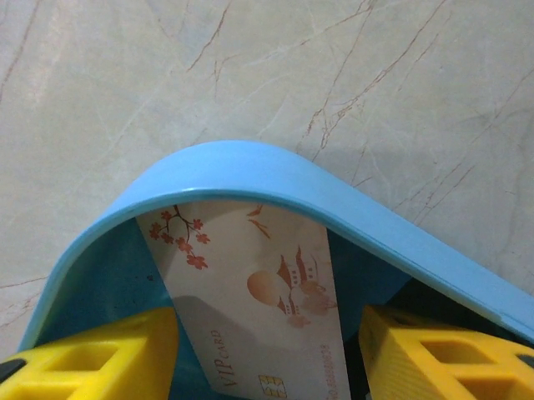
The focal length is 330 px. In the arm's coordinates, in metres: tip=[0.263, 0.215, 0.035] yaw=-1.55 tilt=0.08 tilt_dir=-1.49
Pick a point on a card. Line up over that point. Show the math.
Card: at (245, 267)
Spot straight below the gripper: (267, 317)
Gap right in the picture ≈ -0.006 m
Gap up in the picture ≈ 0.017 m
Picture right, in the arm's axes = (cos(yaw), sin(yaw)) = (cos(-1.55), sin(-1.55)) = (0.021, -1.000)
Picture up, in the arm's axes = (-sin(yaw), cos(yaw)) = (1.000, 0.021)
Move = gap right × picture right + gap up × picture up = -0.006 × (0.021, -1.000) + 0.017 × (1.000, 0.021) = (0.017, 0.006) m
Goal = tip + move = (0.263, 0.215) + (0.017, 0.006) = (0.280, 0.221) m
Distance to move = √(0.017² + 0.006²) = 0.018 m
Lined up before the move (within 0.02 m)? 0.018 < 0.02, so yes
